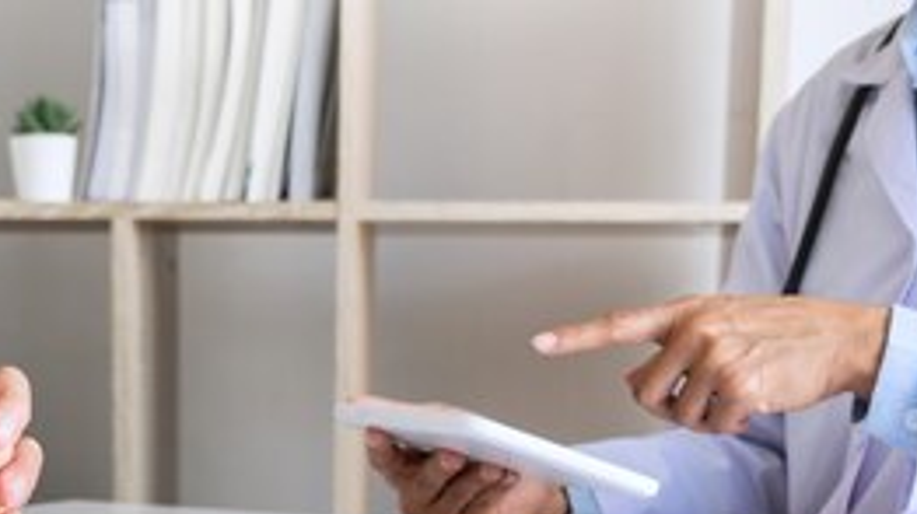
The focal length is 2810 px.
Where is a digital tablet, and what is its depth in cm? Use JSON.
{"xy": [491, 442], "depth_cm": 131.9}
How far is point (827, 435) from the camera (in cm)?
160.4
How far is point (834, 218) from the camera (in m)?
1.660
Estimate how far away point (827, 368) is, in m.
1.341
